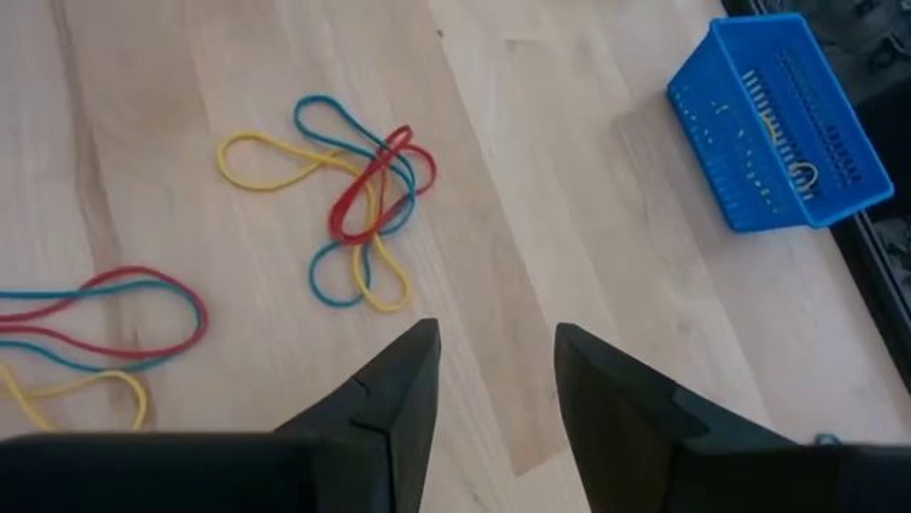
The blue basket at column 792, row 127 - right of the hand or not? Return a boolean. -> True
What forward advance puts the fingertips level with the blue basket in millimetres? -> About 284 mm.
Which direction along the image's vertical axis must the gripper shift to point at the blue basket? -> Up, toward the blue basket.
